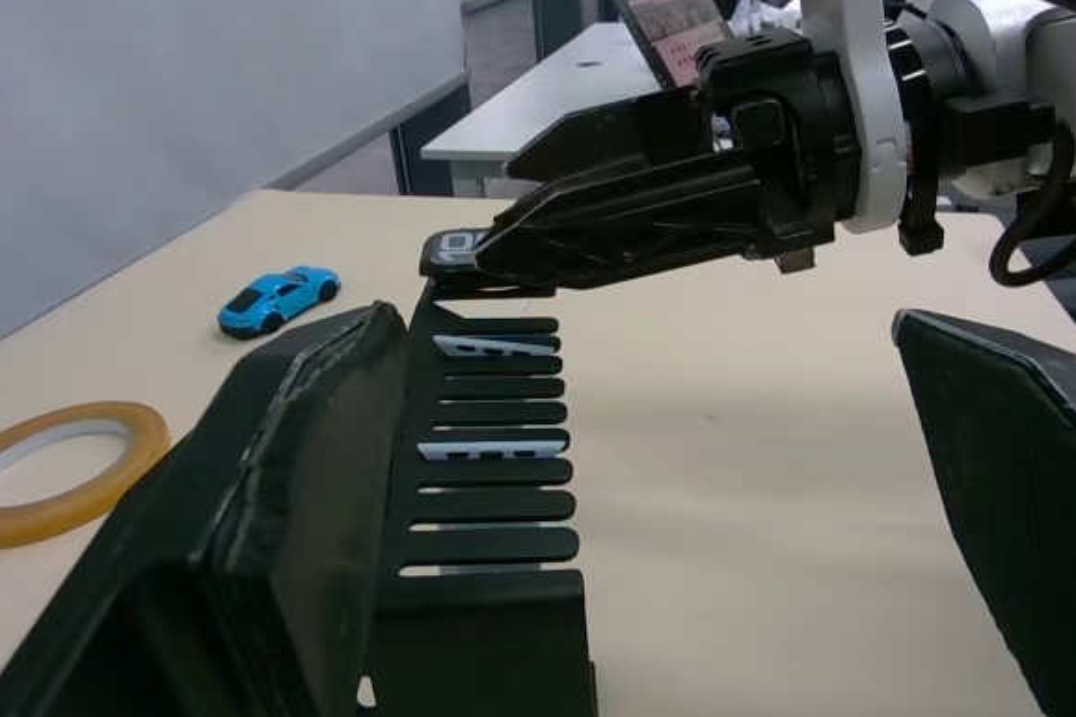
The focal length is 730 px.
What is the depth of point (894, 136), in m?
0.185
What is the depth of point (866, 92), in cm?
18.1
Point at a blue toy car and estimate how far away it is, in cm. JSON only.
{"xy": [269, 300], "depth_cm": 55.4}
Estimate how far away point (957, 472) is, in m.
0.087
